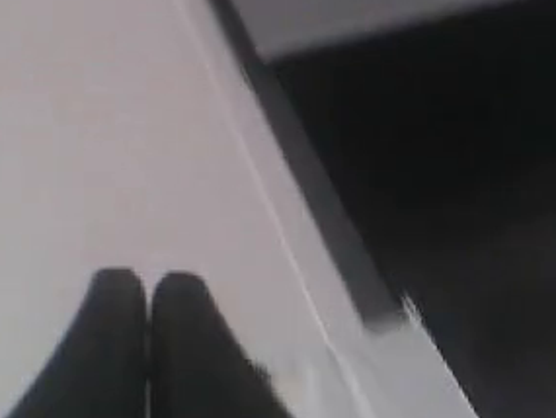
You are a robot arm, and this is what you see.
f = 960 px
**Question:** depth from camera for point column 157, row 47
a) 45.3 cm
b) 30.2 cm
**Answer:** a) 45.3 cm

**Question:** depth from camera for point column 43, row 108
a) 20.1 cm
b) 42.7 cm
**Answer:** b) 42.7 cm

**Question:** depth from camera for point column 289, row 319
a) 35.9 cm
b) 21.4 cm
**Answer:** a) 35.9 cm

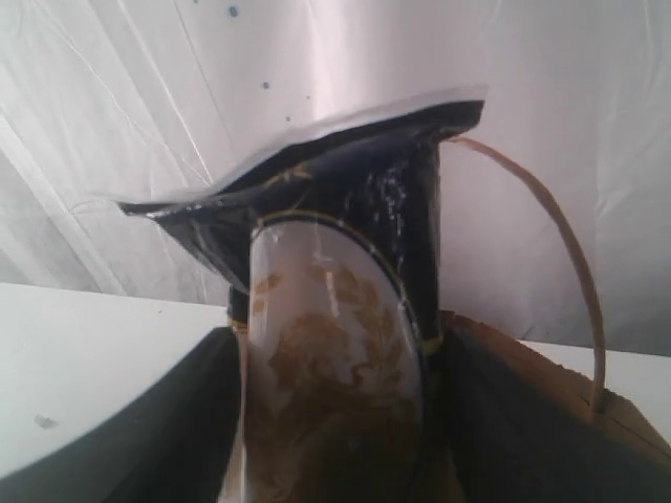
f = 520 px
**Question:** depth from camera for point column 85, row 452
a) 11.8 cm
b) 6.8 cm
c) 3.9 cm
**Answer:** b) 6.8 cm

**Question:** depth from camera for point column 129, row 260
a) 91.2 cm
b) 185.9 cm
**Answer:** a) 91.2 cm

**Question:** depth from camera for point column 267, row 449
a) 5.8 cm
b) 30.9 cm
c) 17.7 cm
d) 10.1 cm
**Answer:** d) 10.1 cm

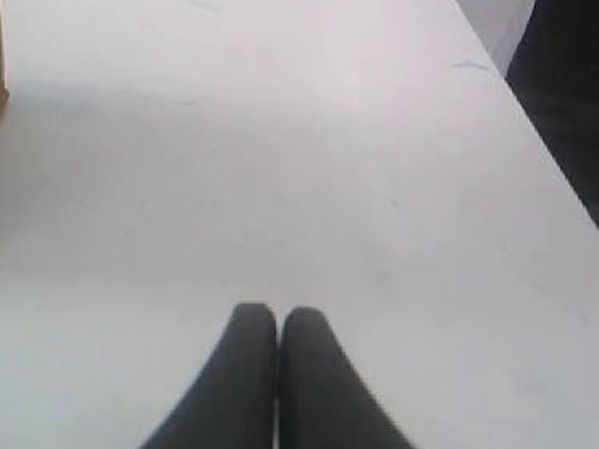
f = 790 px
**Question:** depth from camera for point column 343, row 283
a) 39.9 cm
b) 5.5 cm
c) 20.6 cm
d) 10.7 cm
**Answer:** a) 39.9 cm

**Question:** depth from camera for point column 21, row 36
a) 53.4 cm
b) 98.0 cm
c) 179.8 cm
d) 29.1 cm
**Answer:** a) 53.4 cm

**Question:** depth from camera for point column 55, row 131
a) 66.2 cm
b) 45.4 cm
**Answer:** b) 45.4 cm

